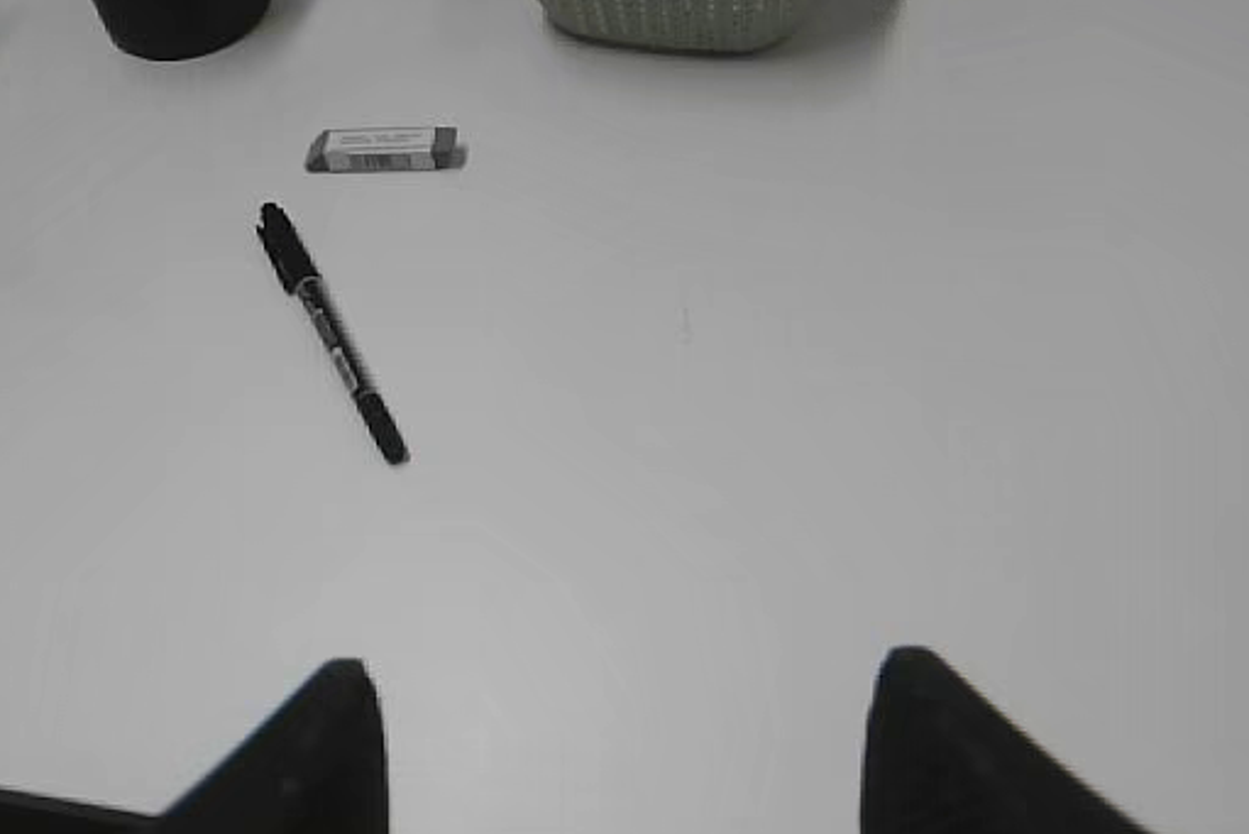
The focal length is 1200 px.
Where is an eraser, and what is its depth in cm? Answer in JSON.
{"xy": [355, 150], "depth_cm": 49.2}
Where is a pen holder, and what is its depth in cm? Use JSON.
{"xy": [164, 6], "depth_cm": 52.6}
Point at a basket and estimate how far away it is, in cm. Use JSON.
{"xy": [661, 3], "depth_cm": 50.1}
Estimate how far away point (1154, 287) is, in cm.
44.0
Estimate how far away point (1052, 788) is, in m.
0.091
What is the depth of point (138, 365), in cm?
44.6
